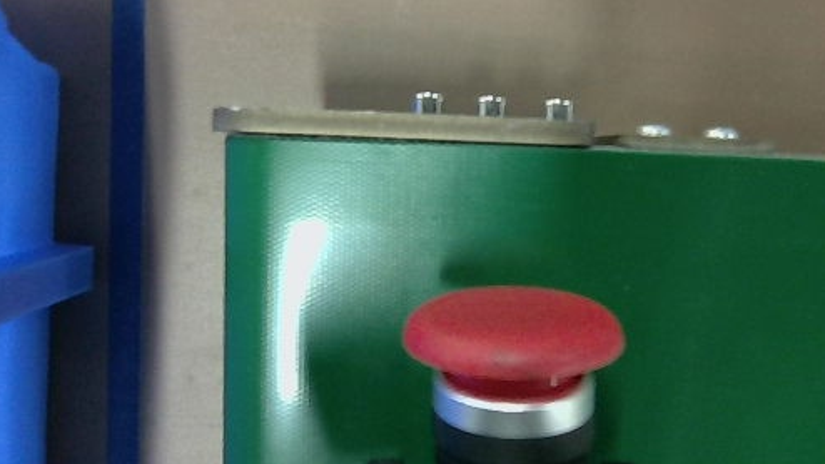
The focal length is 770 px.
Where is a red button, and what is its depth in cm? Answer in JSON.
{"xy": [538, 337], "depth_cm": 13.6}
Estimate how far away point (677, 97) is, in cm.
23.2
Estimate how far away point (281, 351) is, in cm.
17.1
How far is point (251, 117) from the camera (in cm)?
16.3
